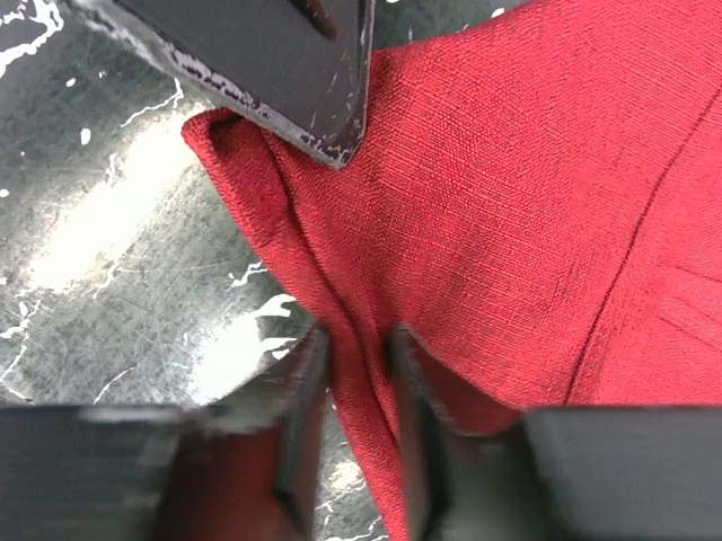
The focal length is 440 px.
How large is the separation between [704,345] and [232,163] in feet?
0.576

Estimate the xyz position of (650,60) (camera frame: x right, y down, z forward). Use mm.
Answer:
(92, -70, 142)

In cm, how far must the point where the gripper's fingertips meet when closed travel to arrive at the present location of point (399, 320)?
1.5

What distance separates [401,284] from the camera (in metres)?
0.141

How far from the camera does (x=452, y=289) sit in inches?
5.64

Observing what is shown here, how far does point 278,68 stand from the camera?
0.248ft

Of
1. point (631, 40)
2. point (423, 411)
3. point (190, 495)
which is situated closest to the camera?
point (190, 495)

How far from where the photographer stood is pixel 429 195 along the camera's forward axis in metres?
0.136

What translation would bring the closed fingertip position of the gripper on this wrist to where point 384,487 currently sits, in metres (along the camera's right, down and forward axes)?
(0.008, 0.054, 0.004)

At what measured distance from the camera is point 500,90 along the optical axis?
0.138 metres

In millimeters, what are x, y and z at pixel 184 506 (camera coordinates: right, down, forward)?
(-16, 20, 38)

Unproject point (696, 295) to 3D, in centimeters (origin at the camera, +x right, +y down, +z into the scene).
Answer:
(12.0, 0.7, 15.8)

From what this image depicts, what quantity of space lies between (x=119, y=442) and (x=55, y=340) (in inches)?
5.43

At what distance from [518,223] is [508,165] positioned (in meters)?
0.019

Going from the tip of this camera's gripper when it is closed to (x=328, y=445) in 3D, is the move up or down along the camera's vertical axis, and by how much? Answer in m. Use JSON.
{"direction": "down", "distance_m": 0.043}

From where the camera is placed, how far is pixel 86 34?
12.6 cm

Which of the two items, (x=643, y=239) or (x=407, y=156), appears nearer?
(x=407, y=156)

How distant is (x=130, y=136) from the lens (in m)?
0.133

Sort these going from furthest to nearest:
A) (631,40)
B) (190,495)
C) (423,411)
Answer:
(631,40) > (423,411) > (190,495)

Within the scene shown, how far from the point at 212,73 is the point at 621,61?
136mm

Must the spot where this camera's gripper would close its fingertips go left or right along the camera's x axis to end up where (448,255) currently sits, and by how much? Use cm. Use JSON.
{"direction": "right", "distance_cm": 2.8}

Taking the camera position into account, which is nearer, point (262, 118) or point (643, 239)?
point (262, 118)

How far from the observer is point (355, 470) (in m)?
0.166

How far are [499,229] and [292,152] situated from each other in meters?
0.068

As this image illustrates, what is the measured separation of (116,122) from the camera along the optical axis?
13.2 centimetres

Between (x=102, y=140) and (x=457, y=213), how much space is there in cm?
11.1

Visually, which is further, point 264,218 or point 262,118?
point 264,218
